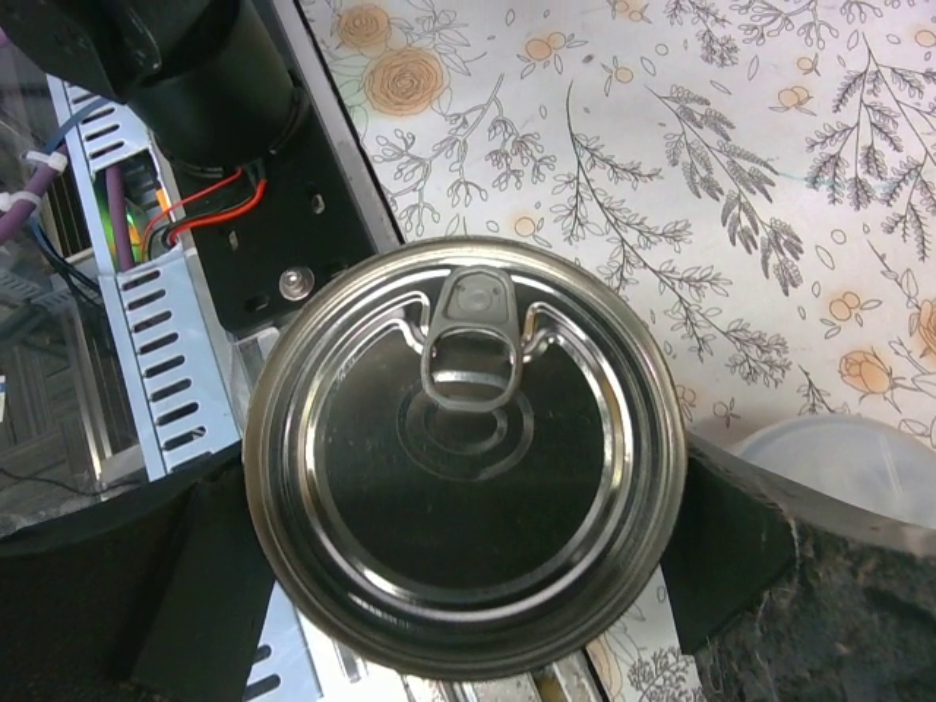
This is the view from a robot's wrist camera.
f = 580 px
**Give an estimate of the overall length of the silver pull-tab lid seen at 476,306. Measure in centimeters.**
3.0cm

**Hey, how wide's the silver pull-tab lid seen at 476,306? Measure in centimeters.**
1.9cm

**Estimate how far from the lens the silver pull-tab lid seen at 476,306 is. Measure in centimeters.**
11.8cm

